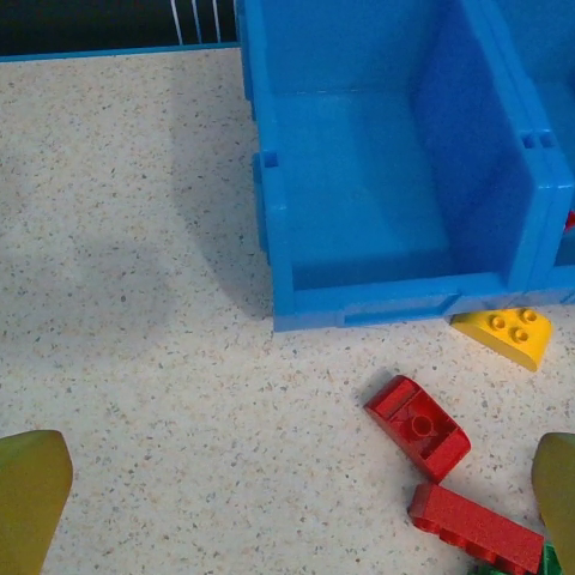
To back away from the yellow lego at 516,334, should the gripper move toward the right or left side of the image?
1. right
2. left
2. left
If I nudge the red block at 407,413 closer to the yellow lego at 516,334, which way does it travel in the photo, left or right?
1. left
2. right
2. right
